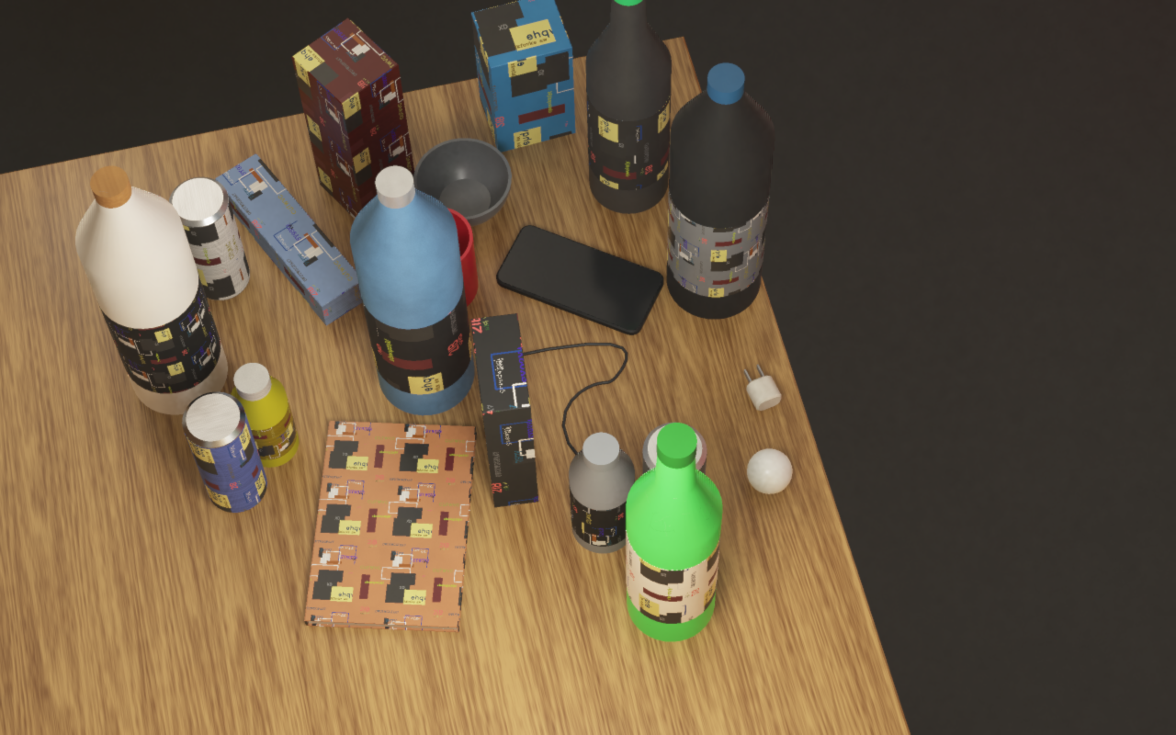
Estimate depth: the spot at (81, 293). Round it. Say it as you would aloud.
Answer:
two hundred five centimetres
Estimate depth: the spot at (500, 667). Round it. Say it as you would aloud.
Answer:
one hundred eighty-six centimetres
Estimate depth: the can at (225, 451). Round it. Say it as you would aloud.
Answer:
one hundred eighty-three centimetres
